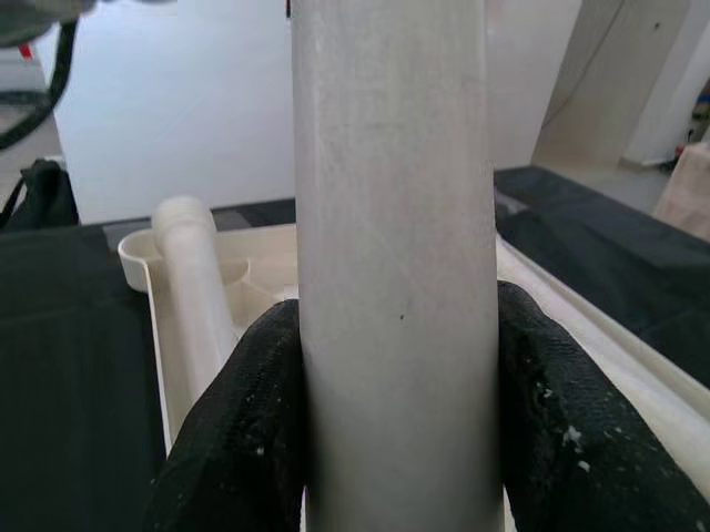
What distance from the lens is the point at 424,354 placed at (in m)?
0.07

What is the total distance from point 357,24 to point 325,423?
62 millimetres

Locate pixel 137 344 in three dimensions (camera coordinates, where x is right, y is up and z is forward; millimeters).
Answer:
(-152, -58, 313)

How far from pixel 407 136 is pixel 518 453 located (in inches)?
1.97

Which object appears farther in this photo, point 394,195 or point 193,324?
point 193,324

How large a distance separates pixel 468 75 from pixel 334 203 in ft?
0.10

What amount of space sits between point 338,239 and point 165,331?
0.27 meters

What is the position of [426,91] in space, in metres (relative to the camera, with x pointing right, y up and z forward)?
(0.011, 0.026, 0.067)

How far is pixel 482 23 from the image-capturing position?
7.4 cm

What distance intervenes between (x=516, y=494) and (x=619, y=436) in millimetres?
20

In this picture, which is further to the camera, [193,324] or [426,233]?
[193,324]

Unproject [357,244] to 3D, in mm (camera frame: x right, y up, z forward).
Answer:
(0, 3, 68)

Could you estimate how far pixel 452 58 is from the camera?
0.226ft

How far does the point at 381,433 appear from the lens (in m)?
0.07

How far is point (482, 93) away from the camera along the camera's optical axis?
7.3 cm

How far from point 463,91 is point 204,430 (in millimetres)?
62

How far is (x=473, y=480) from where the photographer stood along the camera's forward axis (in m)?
0.07

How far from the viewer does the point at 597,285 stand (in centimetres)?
48.3

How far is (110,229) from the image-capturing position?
41.8cm

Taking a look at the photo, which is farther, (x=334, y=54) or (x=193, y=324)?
(x=193, y=324)

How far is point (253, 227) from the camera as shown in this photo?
46.4 centimetres
